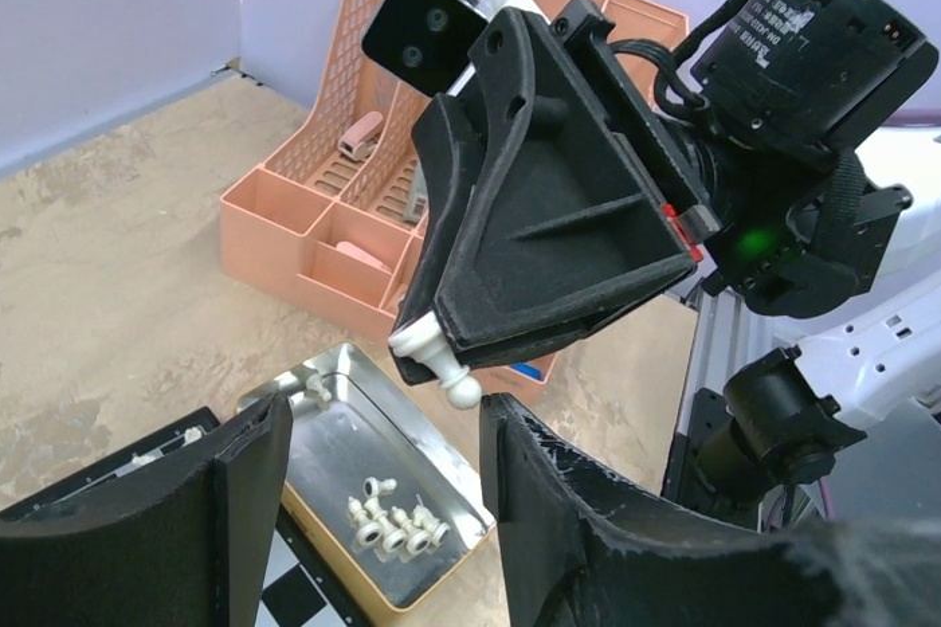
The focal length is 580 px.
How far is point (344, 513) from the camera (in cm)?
42.5
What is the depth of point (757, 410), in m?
0.44
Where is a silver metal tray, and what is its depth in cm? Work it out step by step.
Location: (364, 435)
Edge pixels: (290, 370), (455, 564)
Apparent size = √((455 - 290)² + (564 - 370)²) = 255 px
Real size ≈ 19.5 cm
Depth = focal length × real size / apparent size = 580 × 19.5 / 255 = 44.4 cm
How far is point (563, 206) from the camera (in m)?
0.17
